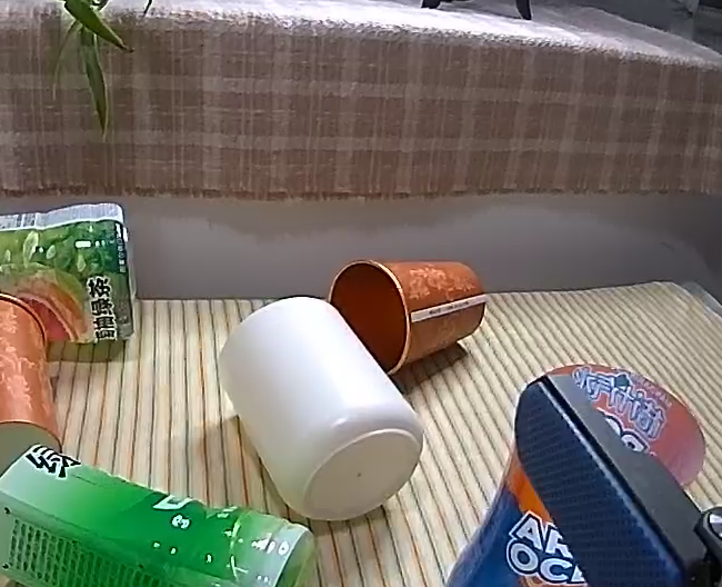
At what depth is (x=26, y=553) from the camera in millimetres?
216

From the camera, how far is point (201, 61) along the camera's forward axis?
41.9 cm

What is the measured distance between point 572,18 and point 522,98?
210 mm

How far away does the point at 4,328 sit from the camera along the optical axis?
0.297 metres

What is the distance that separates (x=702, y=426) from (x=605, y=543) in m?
0.379

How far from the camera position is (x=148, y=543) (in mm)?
215

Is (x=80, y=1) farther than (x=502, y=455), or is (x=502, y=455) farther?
(x=502, y=455)

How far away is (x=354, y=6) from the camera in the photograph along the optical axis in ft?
1.605

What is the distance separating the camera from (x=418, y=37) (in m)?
0.452

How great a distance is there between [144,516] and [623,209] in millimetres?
500

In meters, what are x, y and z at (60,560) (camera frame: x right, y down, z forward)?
(-0.101, 0.099, 0.214)

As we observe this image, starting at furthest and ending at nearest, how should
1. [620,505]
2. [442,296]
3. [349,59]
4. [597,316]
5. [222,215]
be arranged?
1. [597,316]
2. [222,215]
3. [349,59]
4. [442,296]
5. [620,505]

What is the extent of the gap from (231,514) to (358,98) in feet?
1.035

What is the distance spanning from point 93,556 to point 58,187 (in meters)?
0.301

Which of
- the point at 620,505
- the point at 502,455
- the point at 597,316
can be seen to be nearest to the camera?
the point at 620,505

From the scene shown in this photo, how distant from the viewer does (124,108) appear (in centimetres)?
42.2

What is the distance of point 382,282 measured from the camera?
41.2 cm

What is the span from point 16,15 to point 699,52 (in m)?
0.571

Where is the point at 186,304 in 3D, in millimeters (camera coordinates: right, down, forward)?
(-117, 8, 452)

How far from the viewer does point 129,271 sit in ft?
1.205

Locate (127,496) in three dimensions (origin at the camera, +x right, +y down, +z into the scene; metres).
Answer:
(-0.082, 0.077, 0.234)

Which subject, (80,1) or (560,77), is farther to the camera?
(560,77)

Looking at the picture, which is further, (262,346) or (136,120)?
(136,120)
